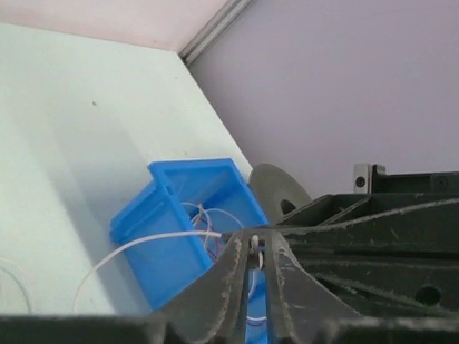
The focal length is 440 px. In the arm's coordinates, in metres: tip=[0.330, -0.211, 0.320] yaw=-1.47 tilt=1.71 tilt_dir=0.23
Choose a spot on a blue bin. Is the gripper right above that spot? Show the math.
Blue bin: at (166, 265)
Where the gripper would land: below the image
Gap right in the image: about 0.104 m
Gap up in the image: about 0.212 m
Image right, in the arm's axes = (cos(yaw), sin(yaw)) = (cos(-1.47), sin(-1.47)) = (0.101, -0.995)
Image up, in the arm's axes = (-sin(yaw), cos(yaw)) = (0.995, 0.101)
Move = gap right * image right + gap up * image up = 0.104 * (0.101, -0.995) + 0.212 * (0.995, 0.101) = (0.221, -0.082) m
New position = tip + move = (0.330, -0.211) + (0.221, -0.082) = (0.551, -0.293) m
Distance to move = sqrt(0.221^2 + (-0.082)^2) = 0.236 m
Lined up (within 0.02 m)? 0.236 >= 0.02, so no
